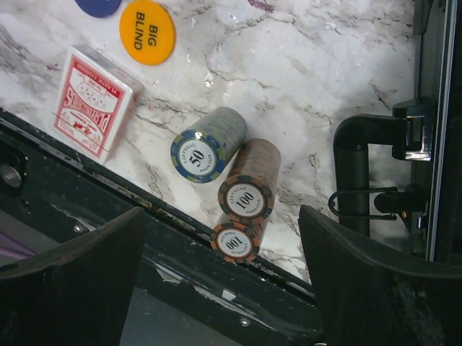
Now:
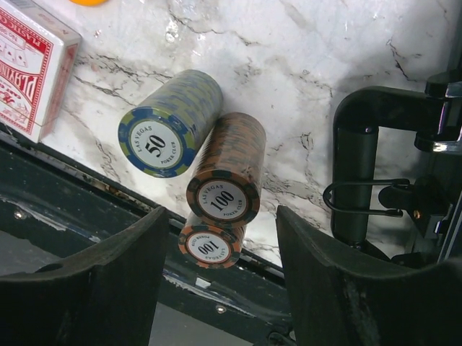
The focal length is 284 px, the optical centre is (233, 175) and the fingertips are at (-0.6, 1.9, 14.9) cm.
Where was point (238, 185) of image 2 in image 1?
[257, 187]
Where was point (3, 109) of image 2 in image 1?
[83, 139]
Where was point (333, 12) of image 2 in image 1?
[326, 63]
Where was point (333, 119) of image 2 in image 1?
[333, 141]
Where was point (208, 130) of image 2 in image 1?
[235, 150]
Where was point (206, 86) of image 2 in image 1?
[234, 118]
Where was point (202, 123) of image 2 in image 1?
[230, 143]
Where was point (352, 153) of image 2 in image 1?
[348, 167]
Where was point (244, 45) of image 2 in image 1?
[262, 88]
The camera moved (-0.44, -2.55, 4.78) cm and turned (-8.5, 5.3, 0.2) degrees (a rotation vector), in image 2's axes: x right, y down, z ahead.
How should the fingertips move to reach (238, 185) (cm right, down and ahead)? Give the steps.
Match in image 1: (257, 187)
Lens distortion: small
With the camera's turn undone = (257, 187) rotated by (8.5, -5.3, -0.2) degrees = (231, 145)
Shift in y = 145 - 185 = -40 px
Pixels from centre = 145 - 175 = -30 px
Depth = (focal length × move down - pixels from centre × move ahead) / shift = (284 × (-2.55) - (-30) × 4.78) / (-40) = (-724.2 - (-143.4)) / (-40) = -580.8 / (-40) = 14.5 cm
Right of the camera = (x - centre x) × depth / focal length = (238 - 233) × 14.5 / 284 = 0.3 cm
Down from the camera = (y - centre y) × depth / focal length = (185 - 175) × 14.5 / 284 = 0.5 cm
Offset = (right, down, depth) - fingertips = (0.3, 0.5, 14.5) - (-0.6, 1.9, 14.9) = (0.9, -1.4, -0.4) cm
Is that point where the fingertips would close? maybe
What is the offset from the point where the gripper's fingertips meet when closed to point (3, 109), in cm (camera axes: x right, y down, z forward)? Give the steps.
Match in image 1: (83, 139)
Lens distortion: small
With the camera's turn undone = (83, 139) rotated by (8.5, -5.3, -0.2) degrees = (42, 92)
Shift in x = 42 - 3 = 39 px
Pixels from centre = 42 - 233 = -191 px
Depth = (focal length × move right - pixels from centre × move ahead) / shift = (284 × (-0.44) - (-191) × 4.78) / 39 = (-124.96 - (-912.98)) / 39 = 788.02 / 39 = 20.2 cm
Right of the camera ≈ -16.6 cm
Down from the camera ≈ -4.8 cm
Offset = (right, down, depth) - fingertips = (-16.6, -4.8, 20.2) - (-0.6, 1.9, 14.9) = (-16.0, -6.7, 5.3) cm
Is that point where the fingertips would close? no
